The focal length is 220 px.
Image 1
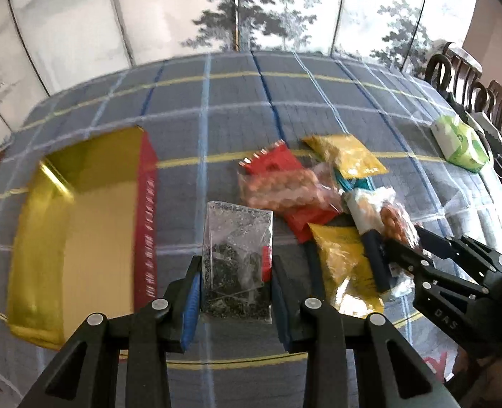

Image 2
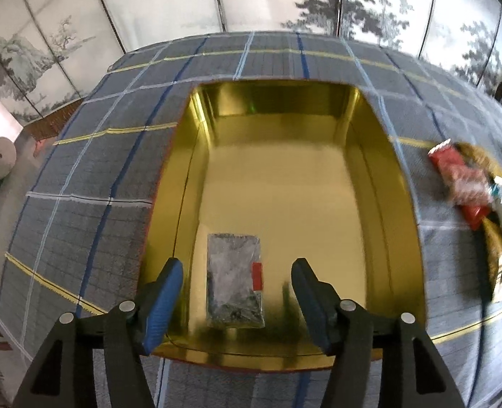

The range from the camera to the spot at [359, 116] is 7.8 inches.
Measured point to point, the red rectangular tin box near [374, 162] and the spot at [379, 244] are 2.9 inches apart.
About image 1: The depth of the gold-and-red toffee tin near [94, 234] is 8.0 inches.
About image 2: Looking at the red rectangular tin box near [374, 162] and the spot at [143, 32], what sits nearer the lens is the red rectangular tin box near [374, 162].
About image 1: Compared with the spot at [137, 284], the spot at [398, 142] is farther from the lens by 6.3 inches.
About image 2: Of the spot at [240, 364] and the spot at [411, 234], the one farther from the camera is the spot at [411, 234].
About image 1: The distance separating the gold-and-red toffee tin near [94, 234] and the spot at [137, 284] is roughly 4.7 inches.
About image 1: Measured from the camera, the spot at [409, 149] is 11.5 inches away.
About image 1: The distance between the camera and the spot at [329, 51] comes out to 34.8 inches.
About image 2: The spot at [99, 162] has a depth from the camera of 9.1 inches.
